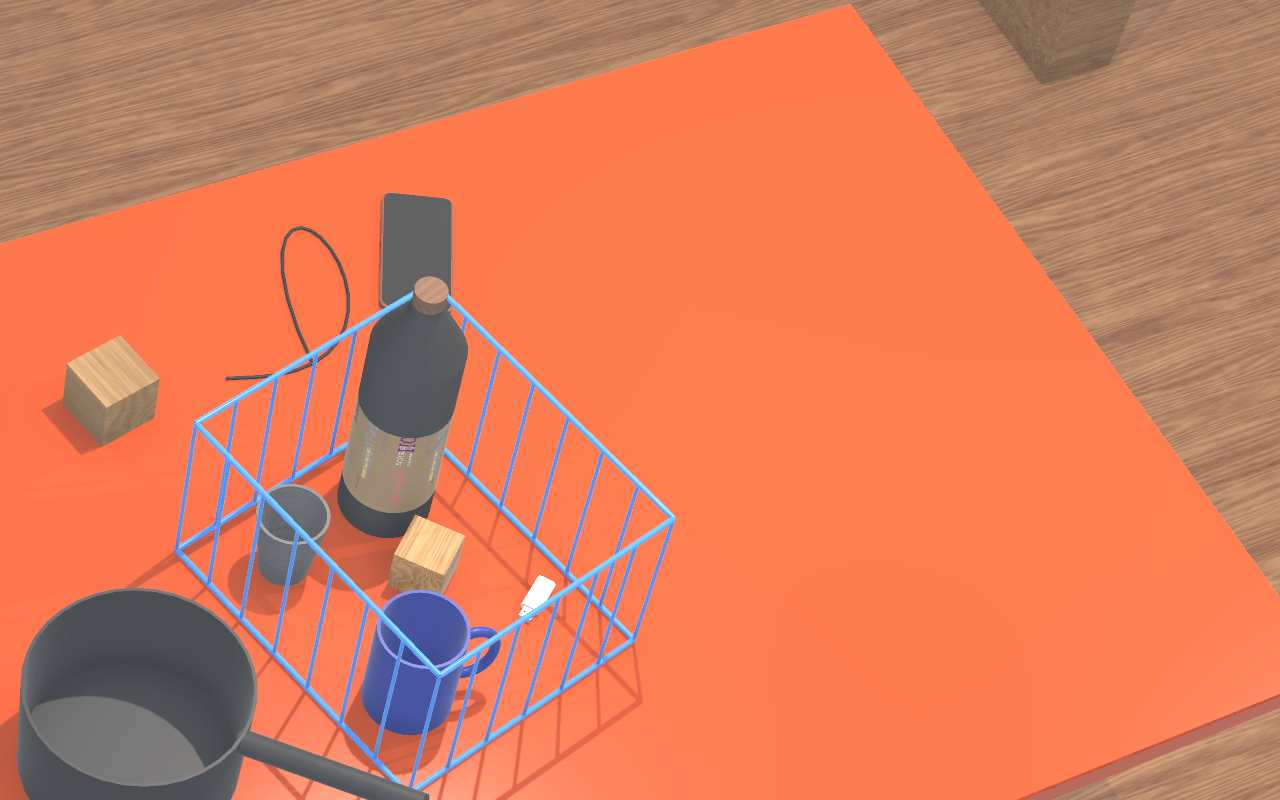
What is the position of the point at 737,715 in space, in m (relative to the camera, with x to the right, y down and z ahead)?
(0.089, 0.288, 3.338)

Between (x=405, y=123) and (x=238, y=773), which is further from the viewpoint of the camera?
(x=405, y=123)

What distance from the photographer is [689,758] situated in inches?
129.92

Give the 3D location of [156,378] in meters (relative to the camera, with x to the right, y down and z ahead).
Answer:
(-0.445, -0.020, 3.371)

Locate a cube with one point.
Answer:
[110,390]

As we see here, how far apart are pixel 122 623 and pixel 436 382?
0.345 m

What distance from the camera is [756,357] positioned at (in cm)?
360.1

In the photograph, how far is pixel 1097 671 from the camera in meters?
3.445

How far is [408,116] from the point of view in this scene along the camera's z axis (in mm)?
4816

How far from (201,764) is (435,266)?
2.037 ft

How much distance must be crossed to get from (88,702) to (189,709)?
3.48 inches

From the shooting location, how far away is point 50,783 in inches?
121.53

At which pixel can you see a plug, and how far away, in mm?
(536,595), 3366 mm

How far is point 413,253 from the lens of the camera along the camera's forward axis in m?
3.589

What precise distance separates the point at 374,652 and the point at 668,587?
0.333 metres

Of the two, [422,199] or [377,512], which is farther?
[422,199]

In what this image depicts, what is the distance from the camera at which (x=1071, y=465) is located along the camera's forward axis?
11.787ft

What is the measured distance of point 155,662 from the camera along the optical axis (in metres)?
3.242

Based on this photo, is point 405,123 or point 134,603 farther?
point 405,123
